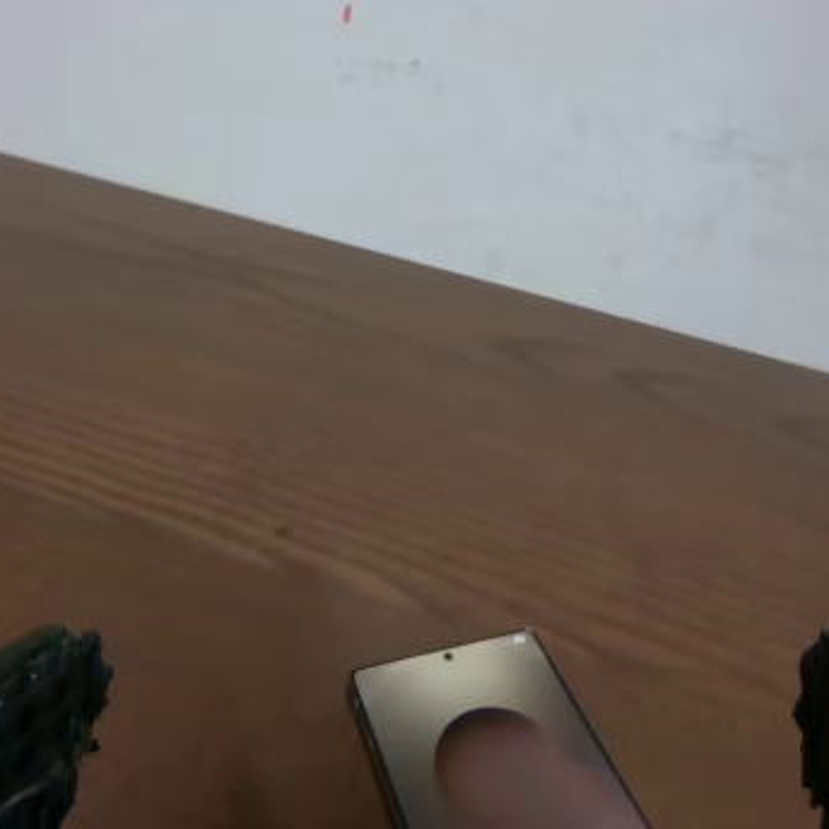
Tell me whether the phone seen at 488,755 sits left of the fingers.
no
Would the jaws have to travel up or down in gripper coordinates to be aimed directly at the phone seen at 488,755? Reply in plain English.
To aim directly at the phone seen at 488,755, the end effector must shift, in its own frame, down.
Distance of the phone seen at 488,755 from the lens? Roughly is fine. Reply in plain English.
The camera is 258 millimetres from the phone seen at 488,755.
